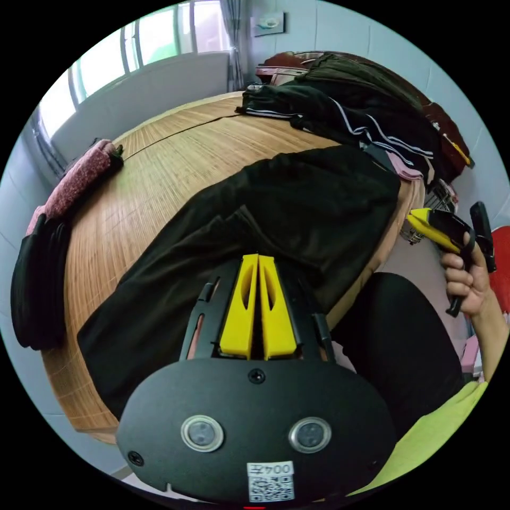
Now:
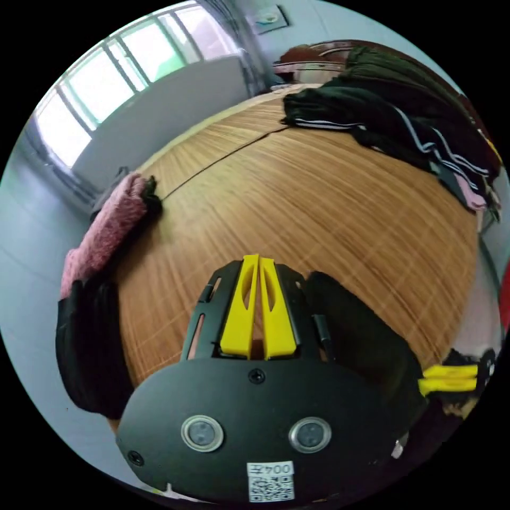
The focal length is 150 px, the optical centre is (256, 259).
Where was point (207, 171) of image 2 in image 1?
[164, 140]
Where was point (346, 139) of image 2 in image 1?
[283, 124]
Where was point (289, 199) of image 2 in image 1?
[214, 153]
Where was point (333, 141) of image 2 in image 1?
[271, 124]
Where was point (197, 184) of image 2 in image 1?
[154, 148]
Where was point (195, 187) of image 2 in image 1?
[151, 150]
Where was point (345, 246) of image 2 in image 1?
hidden
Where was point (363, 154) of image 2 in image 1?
[291, 132]
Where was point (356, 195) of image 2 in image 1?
[268, 151]
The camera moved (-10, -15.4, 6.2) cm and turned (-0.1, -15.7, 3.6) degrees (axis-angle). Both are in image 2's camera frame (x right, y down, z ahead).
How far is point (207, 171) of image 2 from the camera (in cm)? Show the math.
In image 1: (164, 140)
Lens distortion: too large to triangulate
Estimated depth ~ 42.1 cm
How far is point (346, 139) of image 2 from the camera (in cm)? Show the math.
In image 1: (283, 124)
Lens distortion: too large to triangulate
Estimated depth ~ 33.2 cm
